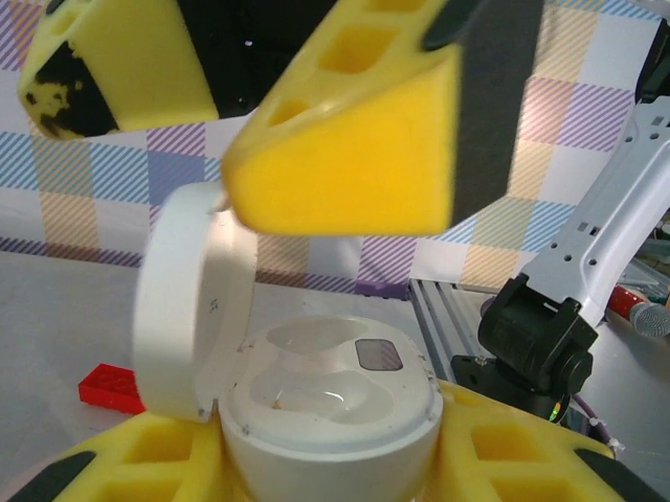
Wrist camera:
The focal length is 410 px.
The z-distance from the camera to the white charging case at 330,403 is 6.6 cm.
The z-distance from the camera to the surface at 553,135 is 61.5 cm.
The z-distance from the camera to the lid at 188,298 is 5.8 cm.
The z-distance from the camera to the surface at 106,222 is 67.0 cm.
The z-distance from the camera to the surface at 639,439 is 42.2 cm.
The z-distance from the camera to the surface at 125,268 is 60.8 cm.
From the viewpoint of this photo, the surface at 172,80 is 13.5 cm away.
